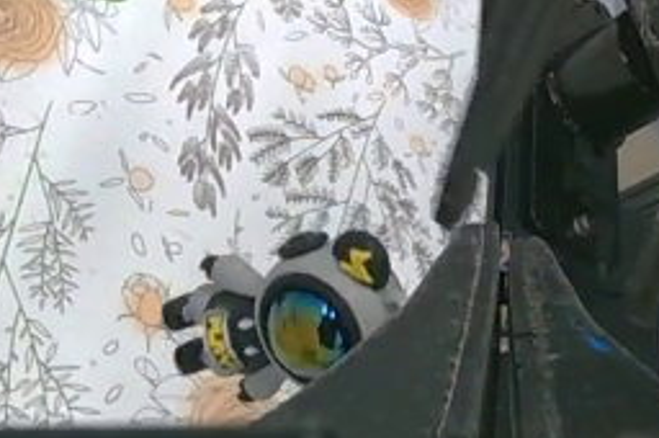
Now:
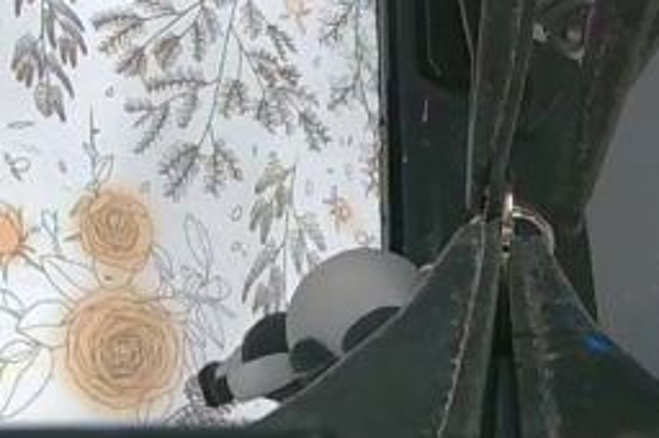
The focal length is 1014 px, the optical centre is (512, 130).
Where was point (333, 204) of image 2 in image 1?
hidden
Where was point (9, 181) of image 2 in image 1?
[162, 261]
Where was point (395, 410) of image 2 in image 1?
on the gripper
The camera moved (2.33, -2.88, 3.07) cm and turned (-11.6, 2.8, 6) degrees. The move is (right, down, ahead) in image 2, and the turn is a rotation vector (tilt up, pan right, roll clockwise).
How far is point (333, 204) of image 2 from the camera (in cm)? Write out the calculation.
Match in image 1: hidden, so can't triangulate
Depth by eye ≈ 41.9 cm
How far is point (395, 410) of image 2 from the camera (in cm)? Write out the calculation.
Match in image 1: it moves with the camera, so can't triangulate
Depth by eye ≈ 8.2 cm
